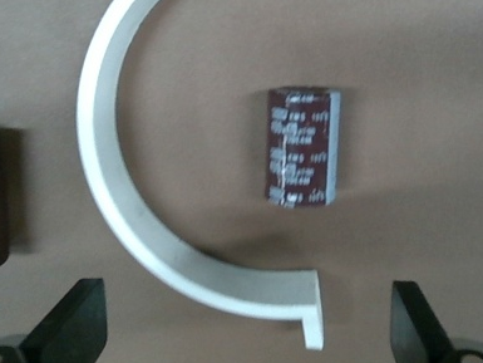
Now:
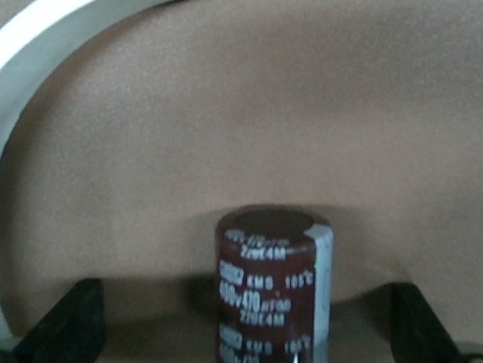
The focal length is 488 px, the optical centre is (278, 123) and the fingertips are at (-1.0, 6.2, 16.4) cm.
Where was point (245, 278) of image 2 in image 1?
[288, 114]
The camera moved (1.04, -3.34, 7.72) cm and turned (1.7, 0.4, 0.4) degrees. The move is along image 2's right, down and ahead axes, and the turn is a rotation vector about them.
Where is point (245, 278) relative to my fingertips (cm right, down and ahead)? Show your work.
Same point in image 1: (288, 114)
Lens distortion: small
With the camera's turn undone = (288, 114) rotated by (-1.7, -0.4, -0.4) degrees = (285, 128)
Disparity in y = 128 - 278 = -150 px
Pixels from centre = 128 - 123 = 5 px
Depth = (focal length * move down - pixels from centre * move ahead) / disparity = (488 * (-3.34) - 5 * 7.72) / (-150) = (-1629.92 - 38.6) / (-150) = -1668.52 / (-150) = 11.1 cm
Right of the camera = (x - centre x) * depth / focal length = (245 - 278) * 11.1 / 488 = -0.8 cm
Down from the camera = (y - centre y) * depth / focal length = (278 - 123) * 11.1 / 488 = 3.5 cm
Offset = (right, down, depth) - fingertips = (-0.8, 3.5, 11.1) - (-1.0, 6.2, 16.4) = (0.2, -2.7, -5.3) cm
Would closing now pinch that exact spot? no
